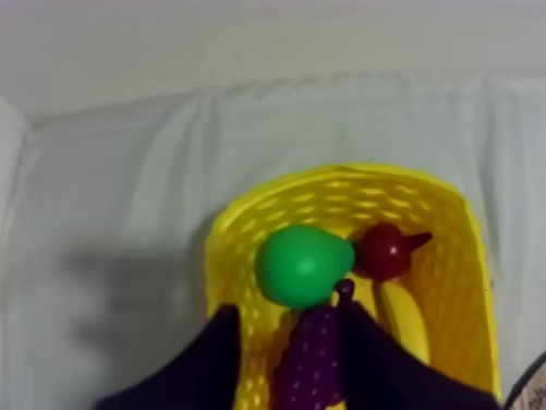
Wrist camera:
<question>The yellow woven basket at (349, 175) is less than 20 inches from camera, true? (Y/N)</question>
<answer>Y.</answer>
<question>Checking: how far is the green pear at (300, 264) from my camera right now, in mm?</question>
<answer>Approximately 336 millimetres.</answer>
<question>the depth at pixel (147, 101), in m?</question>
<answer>Approximately 0.489 metres.</answer>
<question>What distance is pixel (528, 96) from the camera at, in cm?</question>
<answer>Approximately 42.8 centimetres.</answer>
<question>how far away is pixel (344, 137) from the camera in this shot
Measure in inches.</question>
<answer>Approximately 17.0 inches.</answer>
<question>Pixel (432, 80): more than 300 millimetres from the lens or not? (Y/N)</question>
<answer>Y.</answer>
